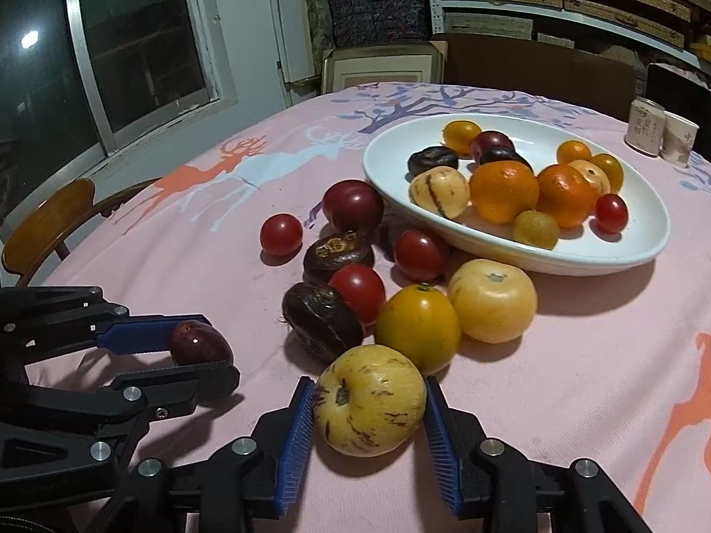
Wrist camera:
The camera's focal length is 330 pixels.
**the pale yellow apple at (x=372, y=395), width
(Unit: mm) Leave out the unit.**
39

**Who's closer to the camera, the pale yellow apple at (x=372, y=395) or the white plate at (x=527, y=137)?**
pale yellow apple

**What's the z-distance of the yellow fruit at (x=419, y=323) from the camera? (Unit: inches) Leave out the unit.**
5.0

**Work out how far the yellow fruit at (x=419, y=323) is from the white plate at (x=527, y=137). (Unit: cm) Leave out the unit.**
29.2

